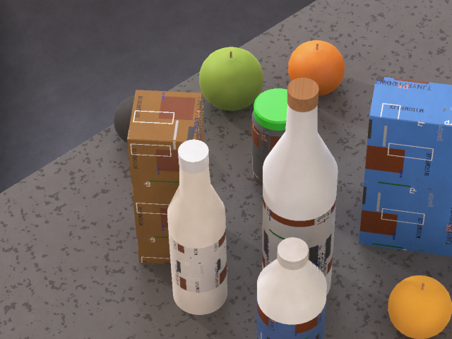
Input: What depth does the camera see the bottle at column 197, row 235 at?
Output: The camera is 1.5 m from the bottle at column 197, row 235.
Input: How far off is the box at column 159, row 162 from whoever took this picture?
Output: 1.5 m.
Input: Order the spot at pixel column 88, row 135 and the spot at pixel column 277, row 109 by distance to the camera: which is closest?
Output: I'd say the spot at pixel column 277, row 109.
Input: Please determine how far apart the box at column 159, row 162 and the bottle at column 197, row 235 are.
Output: Roughly 0.1 m in a straight line.
Input: Find the depth of the spot at pixel column 263, row 272.
Output: 1.4 m or so.
Input: What is the depth value of the spot at pixel column 167, row 216?
Output: The spot at pixel column 167, row 216 sits about 1.6 m away.
Input: Depth estimate for the spot at pixel column 123, row 116, please.
Output: The depth is 1.7 m.
Input: For this image, is the camera closer to the spot at pixel column 280, row 135 or not, when compared with the spot at pixel column 24, row 84?
Output: Yes
